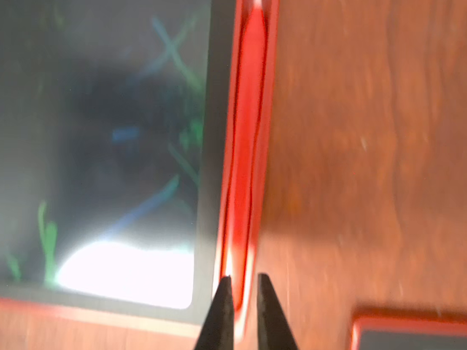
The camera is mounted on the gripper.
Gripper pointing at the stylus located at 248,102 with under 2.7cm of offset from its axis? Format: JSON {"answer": false}
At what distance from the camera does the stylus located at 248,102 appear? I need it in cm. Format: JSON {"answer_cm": 10.7}
